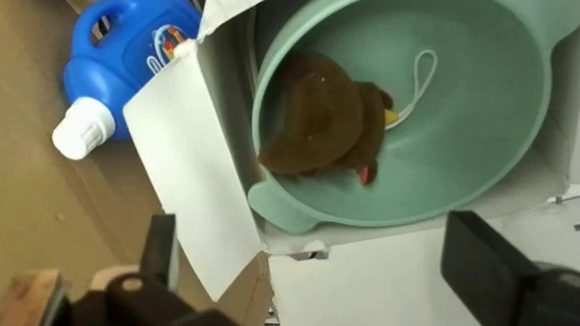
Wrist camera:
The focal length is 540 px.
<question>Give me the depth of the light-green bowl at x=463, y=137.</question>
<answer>25.9 cm</answer>
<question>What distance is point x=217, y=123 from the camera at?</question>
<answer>22.9 cm</answer>
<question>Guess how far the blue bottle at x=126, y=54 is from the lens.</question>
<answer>27.5 cm</answer>
